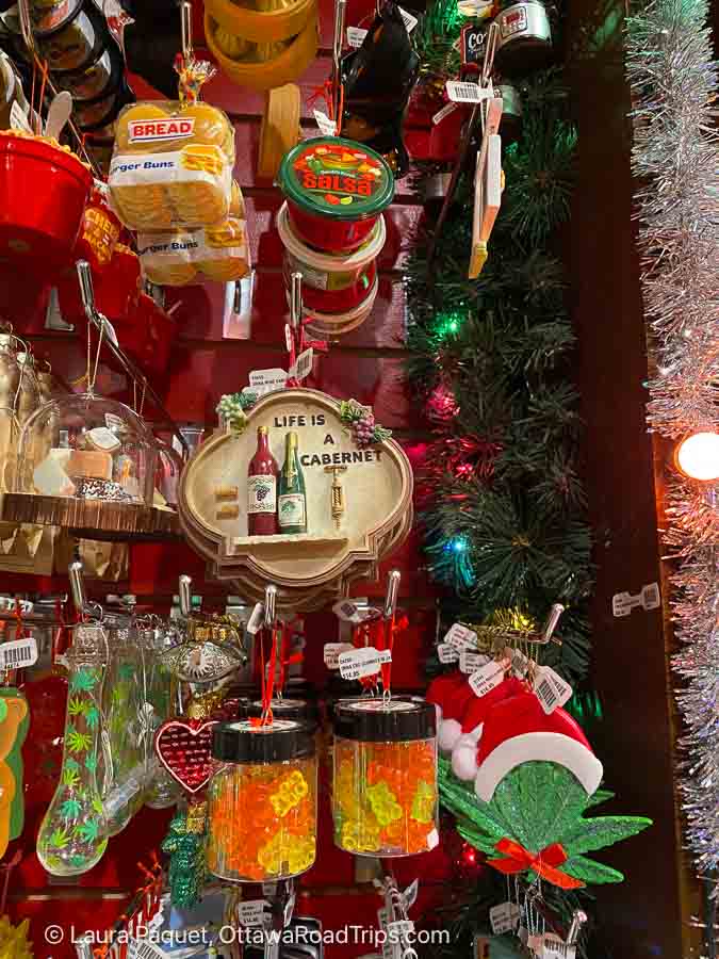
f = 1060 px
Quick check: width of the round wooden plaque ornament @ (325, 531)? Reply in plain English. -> Side to side, the width of the round wooden plaque ornament @ (325, 531) is about 0.115 m.
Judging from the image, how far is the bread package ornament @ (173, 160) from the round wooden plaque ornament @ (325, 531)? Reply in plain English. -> The actual distance between the bread package ornament @ (173, 160) and the round wooden plaque ornament @ (325, 531) is close to 0.189 m.
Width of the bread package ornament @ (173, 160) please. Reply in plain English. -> The bread package ornament @ (173, 160) measures 0.056 m across.
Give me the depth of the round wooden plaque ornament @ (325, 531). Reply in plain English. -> Judging by eye, the round wooden plaque ornament @ (325, 531) is 0.521 m from the camera.
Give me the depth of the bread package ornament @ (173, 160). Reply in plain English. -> The depth of the bread package ornament @ (173, 160) is 0.486 m.
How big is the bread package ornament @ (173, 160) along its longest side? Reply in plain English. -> The maximum extent of the bread package ornament @ (173, 160) is roughly 0.082 m.
